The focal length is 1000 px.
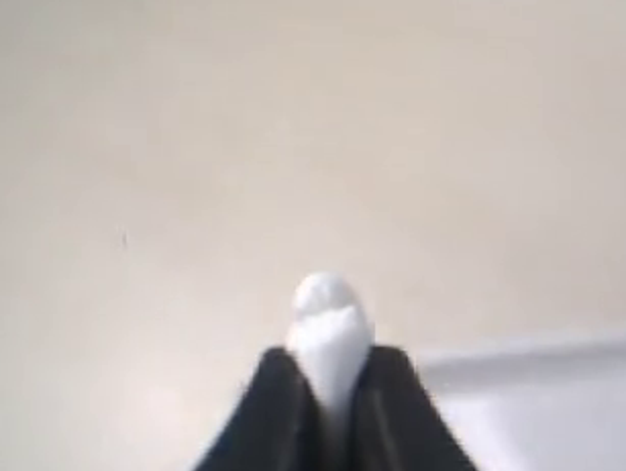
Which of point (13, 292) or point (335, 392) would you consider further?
point (13, 292)

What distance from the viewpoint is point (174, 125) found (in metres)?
0.615

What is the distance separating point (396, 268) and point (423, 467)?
15.05 inches

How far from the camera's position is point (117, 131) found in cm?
63.9

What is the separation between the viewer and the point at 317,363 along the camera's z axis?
0.360 ft

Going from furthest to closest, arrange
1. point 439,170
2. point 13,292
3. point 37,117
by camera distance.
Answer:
point 37,117 → point 13,292 → point 439,170

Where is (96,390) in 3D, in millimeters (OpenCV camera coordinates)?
(-108, 77, 514)

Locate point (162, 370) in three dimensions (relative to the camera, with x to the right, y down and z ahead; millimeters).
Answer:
(-74, 65, 502)

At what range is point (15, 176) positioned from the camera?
661 mm

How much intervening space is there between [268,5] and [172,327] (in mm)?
239

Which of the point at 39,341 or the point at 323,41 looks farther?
the point at 323,41

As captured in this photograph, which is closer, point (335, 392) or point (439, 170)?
point (335, 392)

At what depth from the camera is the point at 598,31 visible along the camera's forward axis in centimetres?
50.0

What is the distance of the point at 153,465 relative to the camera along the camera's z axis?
470 mm

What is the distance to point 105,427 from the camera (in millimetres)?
498

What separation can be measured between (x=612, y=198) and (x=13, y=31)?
20.42 inches

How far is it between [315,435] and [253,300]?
39.8 centimetres

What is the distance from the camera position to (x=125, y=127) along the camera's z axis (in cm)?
63.7

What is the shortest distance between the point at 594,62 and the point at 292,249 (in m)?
0.177

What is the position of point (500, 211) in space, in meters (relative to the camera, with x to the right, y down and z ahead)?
(0.087, -0.011, 0.463)

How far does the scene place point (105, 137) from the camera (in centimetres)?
64.0

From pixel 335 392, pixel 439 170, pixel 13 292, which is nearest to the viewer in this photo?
pixel 335 392

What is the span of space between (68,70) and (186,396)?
1.036 ft
